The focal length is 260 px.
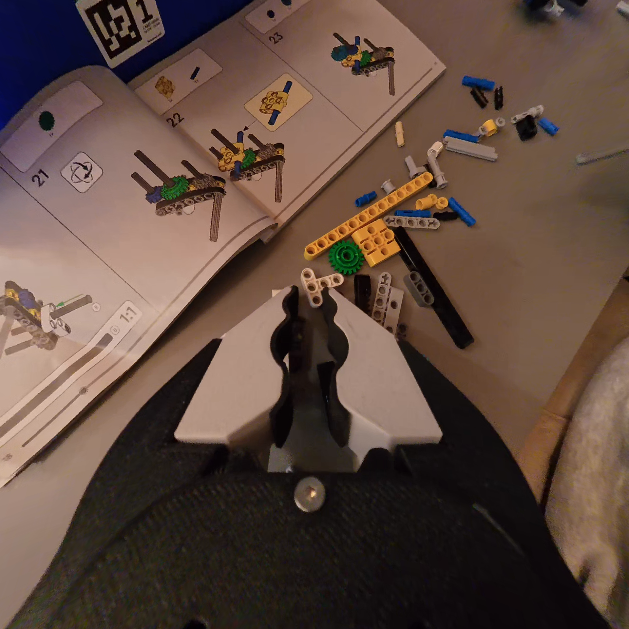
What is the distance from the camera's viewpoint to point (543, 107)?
0.212 metres

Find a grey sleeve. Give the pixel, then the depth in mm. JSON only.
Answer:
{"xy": [595, 442], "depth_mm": 172}

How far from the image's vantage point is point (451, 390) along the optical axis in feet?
0.251

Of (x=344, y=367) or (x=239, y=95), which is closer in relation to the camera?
(x=344, y=367)

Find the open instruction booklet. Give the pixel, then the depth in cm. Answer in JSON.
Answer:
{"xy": [170, 204], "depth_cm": 13.4}

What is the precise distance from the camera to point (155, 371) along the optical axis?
142mm

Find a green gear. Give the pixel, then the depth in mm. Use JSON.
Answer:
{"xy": [346, 256], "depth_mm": 164}

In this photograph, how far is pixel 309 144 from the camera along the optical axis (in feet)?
0.567

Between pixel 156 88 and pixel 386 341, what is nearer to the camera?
pixel 386 341

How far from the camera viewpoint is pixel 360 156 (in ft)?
0.598

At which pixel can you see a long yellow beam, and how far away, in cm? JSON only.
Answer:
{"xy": [367, 214], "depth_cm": 16.7}

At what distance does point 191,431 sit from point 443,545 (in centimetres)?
5.7

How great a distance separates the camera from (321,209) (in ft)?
0.562

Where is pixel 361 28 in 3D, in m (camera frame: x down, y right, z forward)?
(-0.210, 0.035, 0.194)

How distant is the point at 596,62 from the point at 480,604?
1.278 feet

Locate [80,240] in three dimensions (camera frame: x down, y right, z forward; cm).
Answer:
(-3.7, -11.7, 13.2)

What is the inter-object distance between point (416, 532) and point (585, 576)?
21.1 cm

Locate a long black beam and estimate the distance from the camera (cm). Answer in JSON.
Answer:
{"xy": [435, 293], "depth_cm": 16.5}

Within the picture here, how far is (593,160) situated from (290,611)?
30.3cm

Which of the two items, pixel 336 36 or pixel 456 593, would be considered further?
pixel 336 36

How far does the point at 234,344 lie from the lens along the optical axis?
9.3 centimetres

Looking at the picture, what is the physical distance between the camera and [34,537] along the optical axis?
0.123 meters

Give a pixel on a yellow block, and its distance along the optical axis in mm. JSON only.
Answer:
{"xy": [376, 242], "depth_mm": 169}
